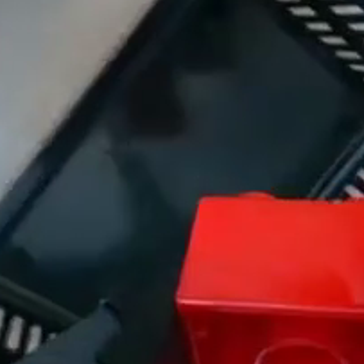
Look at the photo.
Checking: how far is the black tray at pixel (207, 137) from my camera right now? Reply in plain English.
Approximately 19.4 centimetres.
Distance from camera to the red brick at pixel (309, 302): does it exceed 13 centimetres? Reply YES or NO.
NO
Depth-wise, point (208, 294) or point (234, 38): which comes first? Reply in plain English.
point (208, 294)
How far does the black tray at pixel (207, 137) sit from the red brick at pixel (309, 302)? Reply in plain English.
That's roughly 12.6 centimetres.
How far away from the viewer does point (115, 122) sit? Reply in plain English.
Approximately 18.8 centimetres.
